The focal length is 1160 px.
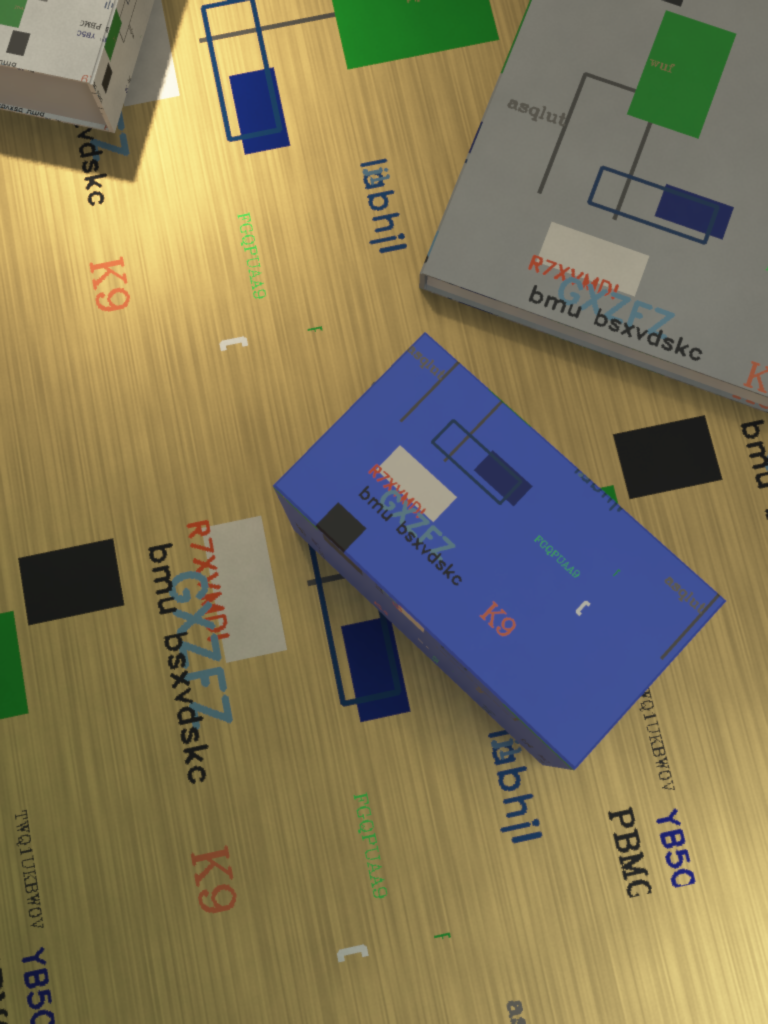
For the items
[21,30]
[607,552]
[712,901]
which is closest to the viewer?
[607,552]

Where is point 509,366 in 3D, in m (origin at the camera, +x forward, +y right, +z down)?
(0.441, 0.048, -0.056)

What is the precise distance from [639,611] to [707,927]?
0.434 ft

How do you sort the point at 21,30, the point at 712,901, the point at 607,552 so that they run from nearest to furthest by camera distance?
the point at 607,552, the point at 712,901, the point at 21,30

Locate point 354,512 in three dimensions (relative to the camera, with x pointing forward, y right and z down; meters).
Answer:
(0.352, -0.009, 0.000)

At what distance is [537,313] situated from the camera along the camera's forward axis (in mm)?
429

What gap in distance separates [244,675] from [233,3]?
0.895ft

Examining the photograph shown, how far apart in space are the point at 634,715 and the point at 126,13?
327mm

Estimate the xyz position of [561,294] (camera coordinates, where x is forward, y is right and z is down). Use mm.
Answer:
(431, 66, -81)

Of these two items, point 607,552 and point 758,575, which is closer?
point 607,552

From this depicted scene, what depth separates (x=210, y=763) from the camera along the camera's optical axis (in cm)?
41.4

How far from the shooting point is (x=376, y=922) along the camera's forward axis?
1.321ft

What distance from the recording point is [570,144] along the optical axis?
44.2 centimetres

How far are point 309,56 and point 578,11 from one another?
10.8 cm

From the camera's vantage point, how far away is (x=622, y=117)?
44.4 centimetres

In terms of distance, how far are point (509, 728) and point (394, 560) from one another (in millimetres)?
85

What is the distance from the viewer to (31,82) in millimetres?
441

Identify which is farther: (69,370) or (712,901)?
(69,370)

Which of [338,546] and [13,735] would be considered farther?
[13,735]

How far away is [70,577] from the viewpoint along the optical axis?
0.427 m

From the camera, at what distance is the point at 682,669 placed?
419 mm

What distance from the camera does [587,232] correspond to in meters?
0.435

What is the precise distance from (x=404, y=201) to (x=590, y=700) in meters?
0.218
